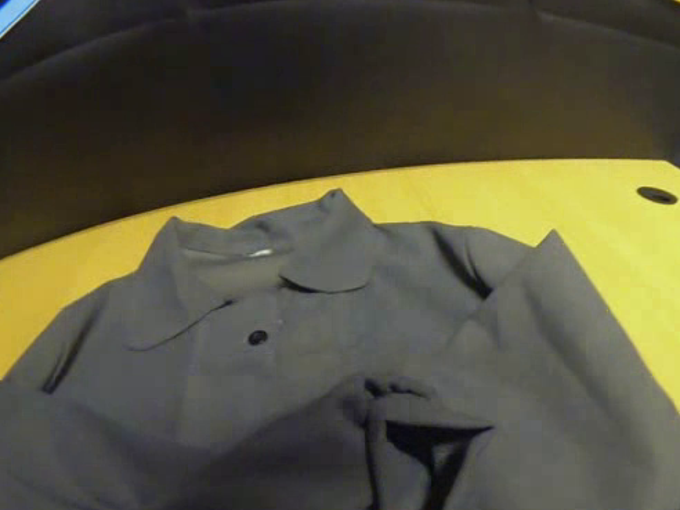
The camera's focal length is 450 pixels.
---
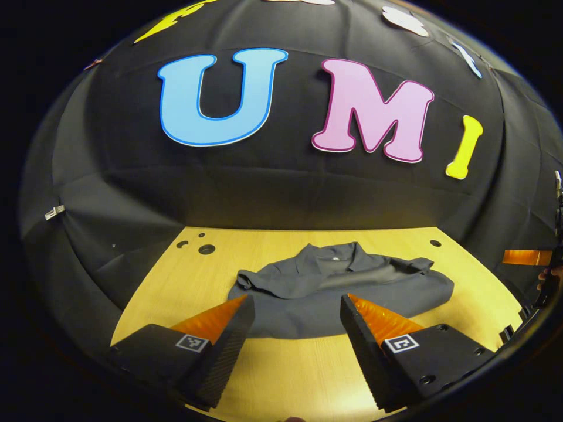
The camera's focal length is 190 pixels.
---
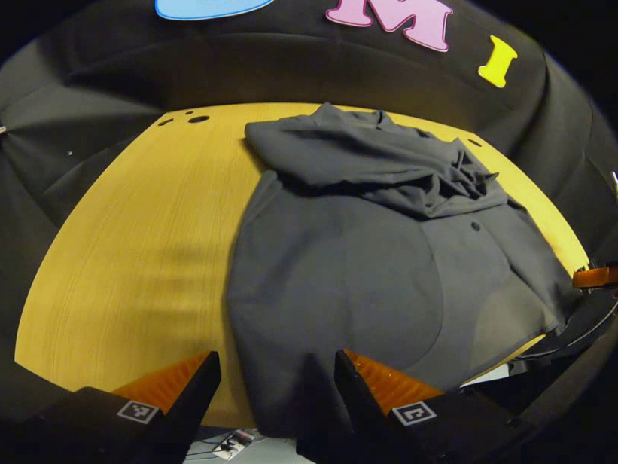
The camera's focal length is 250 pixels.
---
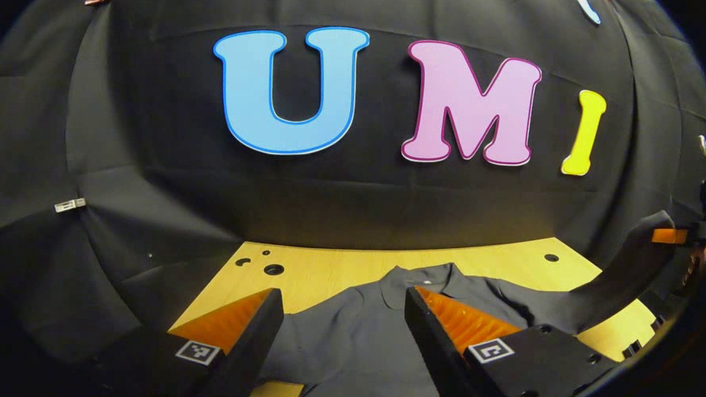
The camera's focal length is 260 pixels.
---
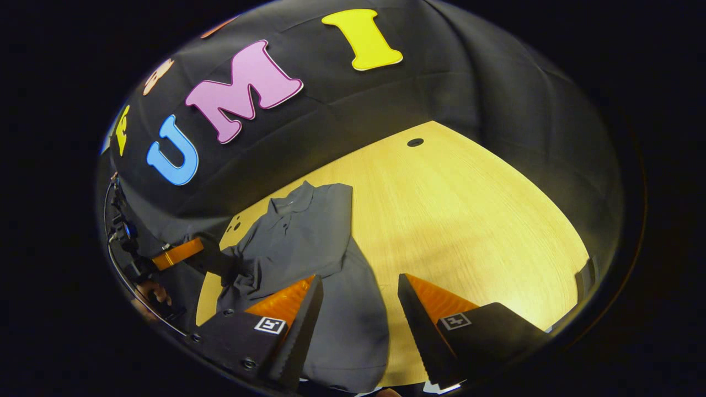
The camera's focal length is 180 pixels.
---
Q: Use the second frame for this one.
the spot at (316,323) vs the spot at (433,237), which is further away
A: spot at (433,237)
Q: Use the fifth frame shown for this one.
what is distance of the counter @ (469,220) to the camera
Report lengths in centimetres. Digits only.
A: 24.1
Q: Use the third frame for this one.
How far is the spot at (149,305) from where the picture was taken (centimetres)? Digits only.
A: 16.6
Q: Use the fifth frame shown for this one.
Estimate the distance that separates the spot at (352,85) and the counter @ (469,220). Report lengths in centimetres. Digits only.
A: 50.7
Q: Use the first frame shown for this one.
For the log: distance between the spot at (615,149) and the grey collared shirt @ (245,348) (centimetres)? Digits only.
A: 51.9
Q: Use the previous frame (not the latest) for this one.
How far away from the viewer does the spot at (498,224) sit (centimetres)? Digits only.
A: 66.1
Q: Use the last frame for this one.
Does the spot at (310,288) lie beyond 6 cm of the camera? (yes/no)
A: Yes.
